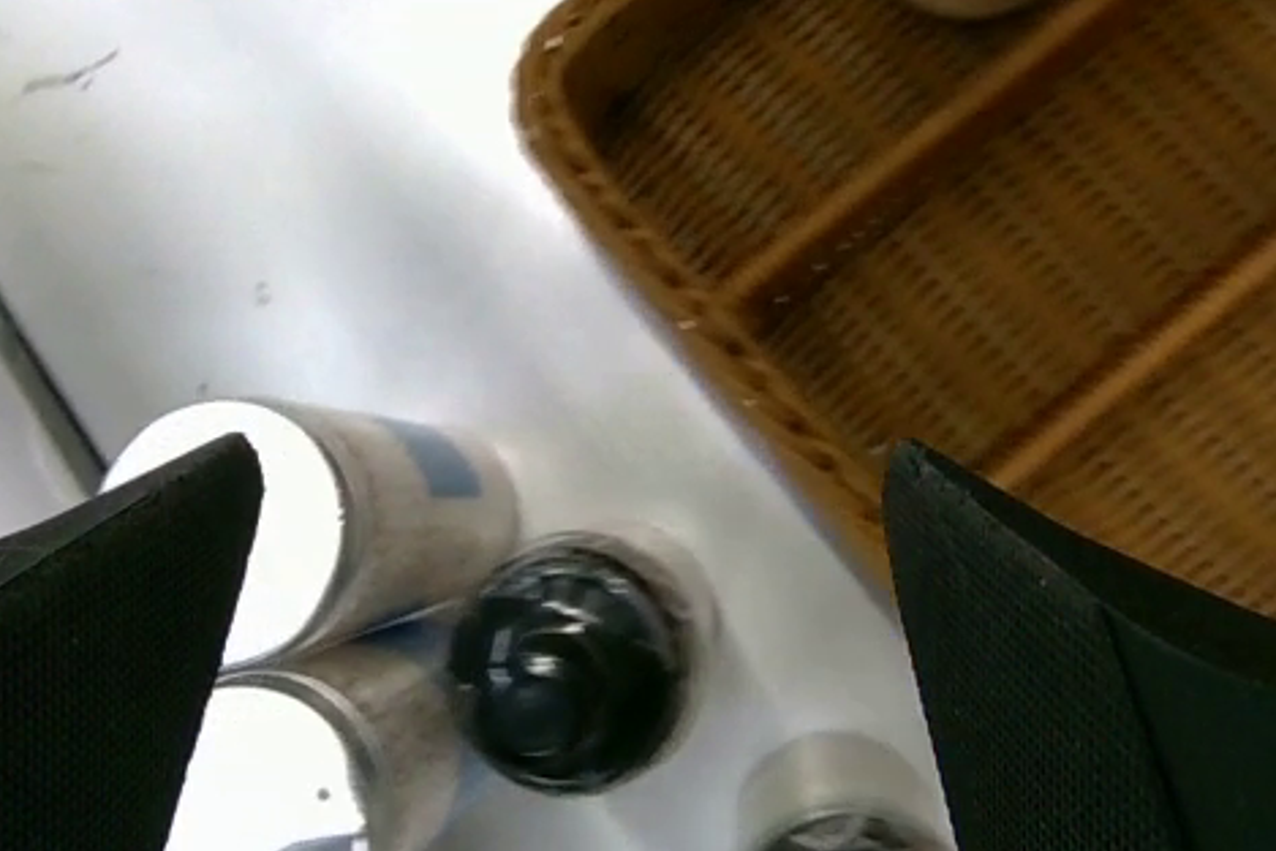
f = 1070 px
How wide does the black cap @ (569, 670) measure? Answer: My estimate is 52 mm.
Report the depth value at the black cap @ (569, 670). Answer: I'd estimate 234 mm.
